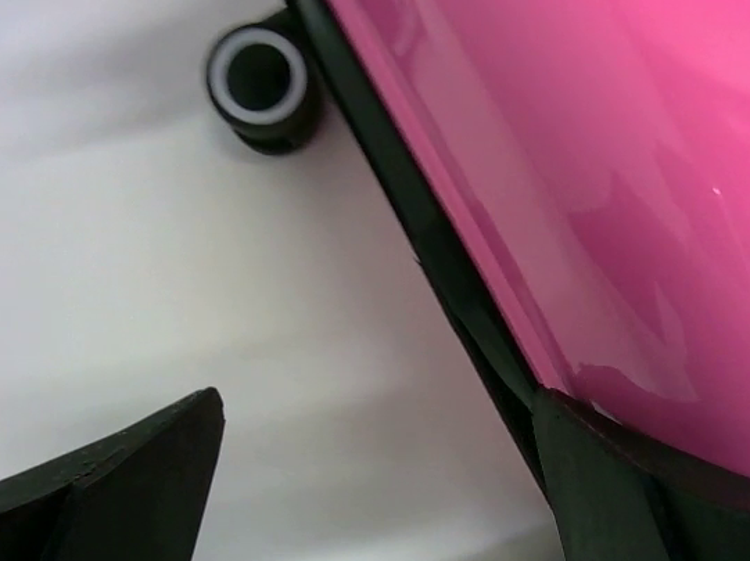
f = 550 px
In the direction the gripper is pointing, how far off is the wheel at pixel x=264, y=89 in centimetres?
18.6
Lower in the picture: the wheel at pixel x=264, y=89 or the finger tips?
the finger tips
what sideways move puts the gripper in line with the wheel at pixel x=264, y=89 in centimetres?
left by 6.0
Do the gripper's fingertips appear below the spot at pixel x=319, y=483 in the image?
no
